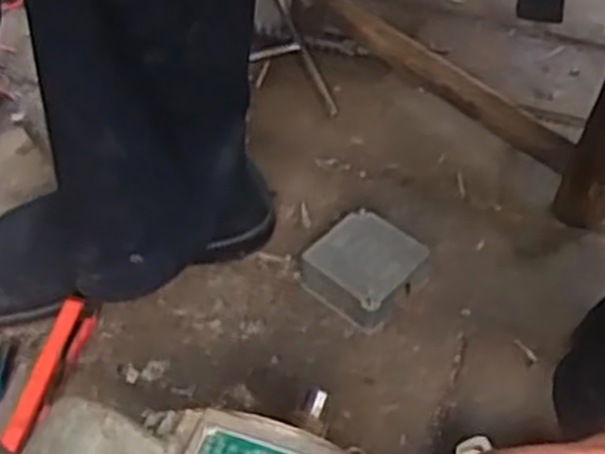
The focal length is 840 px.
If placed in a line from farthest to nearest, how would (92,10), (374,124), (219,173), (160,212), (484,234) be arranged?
1. (374,124)
2. (484,234)
3. (219,173)
4. (160,212)
5. (92,10)

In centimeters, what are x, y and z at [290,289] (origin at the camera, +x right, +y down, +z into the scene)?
(-0.9, 4.8, 65.6)

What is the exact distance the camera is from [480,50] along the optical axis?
0.872m

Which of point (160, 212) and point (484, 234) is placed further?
point (484, 234)

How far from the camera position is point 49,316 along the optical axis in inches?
24.82

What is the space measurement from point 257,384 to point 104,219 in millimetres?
185

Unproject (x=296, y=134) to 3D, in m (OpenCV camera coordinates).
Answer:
(-0.006, -0.084, 0.771)

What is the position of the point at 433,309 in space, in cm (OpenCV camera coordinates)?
(10.0, 6.3, 64.5)

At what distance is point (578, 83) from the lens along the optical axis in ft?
2.750

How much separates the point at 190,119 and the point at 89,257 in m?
0.104

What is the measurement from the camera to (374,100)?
813mm

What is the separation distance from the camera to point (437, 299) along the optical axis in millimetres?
651

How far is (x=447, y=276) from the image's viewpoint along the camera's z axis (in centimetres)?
66.5

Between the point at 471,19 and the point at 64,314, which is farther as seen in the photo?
the point at 471,19

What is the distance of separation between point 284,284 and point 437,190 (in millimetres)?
168

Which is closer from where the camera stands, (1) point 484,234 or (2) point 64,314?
(2) point 64,314

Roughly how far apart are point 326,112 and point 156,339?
286 millimetres

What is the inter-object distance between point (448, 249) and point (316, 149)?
0.161m

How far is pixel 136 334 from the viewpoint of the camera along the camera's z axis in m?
0.628

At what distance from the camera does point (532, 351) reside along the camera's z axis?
2.047ft

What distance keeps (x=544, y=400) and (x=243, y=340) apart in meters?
0.220

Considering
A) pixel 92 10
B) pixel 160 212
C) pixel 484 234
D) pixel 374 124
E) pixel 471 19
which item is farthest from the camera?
pixel 471 19

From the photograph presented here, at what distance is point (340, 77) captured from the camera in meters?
0.822
